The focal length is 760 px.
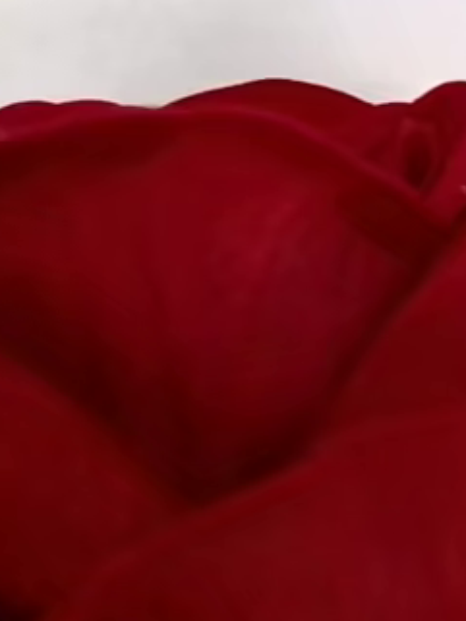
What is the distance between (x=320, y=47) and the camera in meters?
0.107

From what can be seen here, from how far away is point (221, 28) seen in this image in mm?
108

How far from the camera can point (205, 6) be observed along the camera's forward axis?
0.108 metres

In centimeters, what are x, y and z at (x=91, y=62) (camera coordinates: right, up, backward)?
(-2.0, 3.5, -11.0)

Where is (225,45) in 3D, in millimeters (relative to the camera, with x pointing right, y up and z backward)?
(-1, 37, -108)

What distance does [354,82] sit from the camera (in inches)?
4.19

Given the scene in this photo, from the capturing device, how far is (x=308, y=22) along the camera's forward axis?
0.107 metres

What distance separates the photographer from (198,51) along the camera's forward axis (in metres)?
0.109

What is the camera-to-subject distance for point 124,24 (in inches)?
4.31

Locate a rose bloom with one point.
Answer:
[279,482]

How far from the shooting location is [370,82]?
10.6 cm
